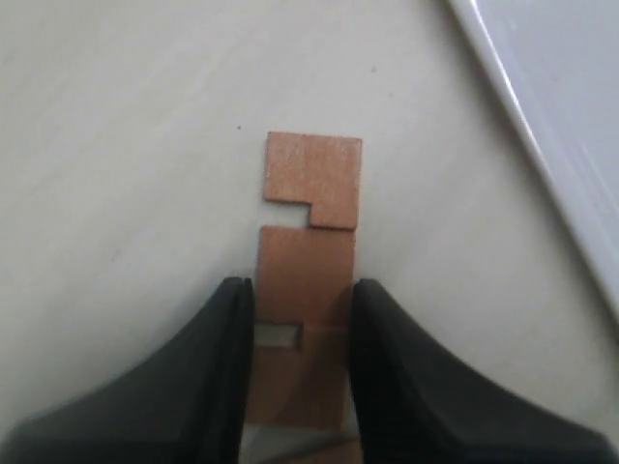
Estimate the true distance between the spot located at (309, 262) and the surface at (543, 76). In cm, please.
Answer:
Just about 8.0 centimeters.
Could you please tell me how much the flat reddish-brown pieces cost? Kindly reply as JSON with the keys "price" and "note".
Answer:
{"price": null, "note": "The price can't be told from the photo."}
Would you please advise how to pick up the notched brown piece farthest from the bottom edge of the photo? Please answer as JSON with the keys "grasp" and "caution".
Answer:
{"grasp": "Close gently on its two opposite straight sides, keeping the fingertips low because the piece looks flat.", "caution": "Avoid nudging the neighbouring brown piece or pressing hard into the surface."}
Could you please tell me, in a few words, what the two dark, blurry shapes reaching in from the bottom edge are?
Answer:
The gripper's fingers
